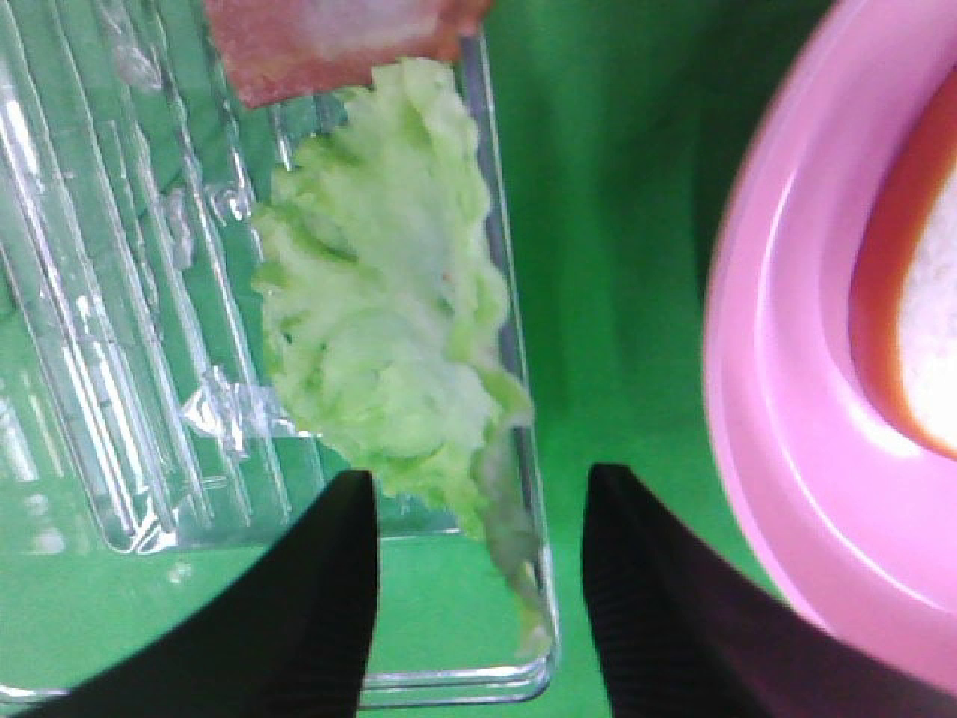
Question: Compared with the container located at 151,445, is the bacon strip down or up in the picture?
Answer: up

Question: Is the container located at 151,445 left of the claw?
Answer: yes

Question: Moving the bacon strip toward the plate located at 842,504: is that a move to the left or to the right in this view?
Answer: right

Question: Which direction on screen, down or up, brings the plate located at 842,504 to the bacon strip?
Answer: up

